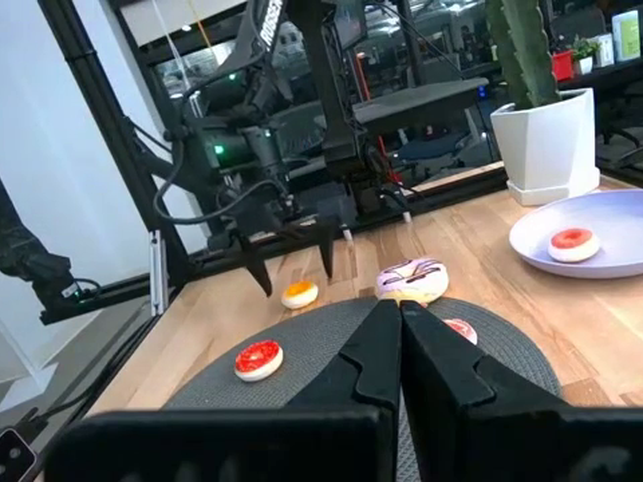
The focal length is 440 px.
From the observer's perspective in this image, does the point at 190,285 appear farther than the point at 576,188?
Yes

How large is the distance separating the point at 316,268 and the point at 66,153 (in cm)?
289.1

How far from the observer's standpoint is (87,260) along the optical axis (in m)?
3.031

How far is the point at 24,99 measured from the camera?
2.809 meters

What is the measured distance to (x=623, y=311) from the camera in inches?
13.67

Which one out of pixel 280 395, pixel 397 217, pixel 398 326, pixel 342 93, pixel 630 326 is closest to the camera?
pixel 398 326

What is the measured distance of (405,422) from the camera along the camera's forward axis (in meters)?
0.308

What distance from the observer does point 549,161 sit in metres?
0.586

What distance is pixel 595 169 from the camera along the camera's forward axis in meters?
0.608

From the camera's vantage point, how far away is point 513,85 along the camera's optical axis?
23.90 inches

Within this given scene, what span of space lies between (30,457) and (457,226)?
1.876ft

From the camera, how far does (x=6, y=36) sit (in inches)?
108.53

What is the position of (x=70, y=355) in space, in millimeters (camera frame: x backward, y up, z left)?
(-2949, -739, 1611)

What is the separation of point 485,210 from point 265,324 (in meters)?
0.377

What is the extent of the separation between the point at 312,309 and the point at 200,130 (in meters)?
0.241

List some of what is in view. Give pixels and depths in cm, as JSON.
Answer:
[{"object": "orange donut", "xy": [300, 291], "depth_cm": 57.2}]

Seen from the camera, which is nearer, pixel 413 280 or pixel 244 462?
pixel 244 462

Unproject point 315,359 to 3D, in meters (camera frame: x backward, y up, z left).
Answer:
(-0.435, -0.118, 0.005)
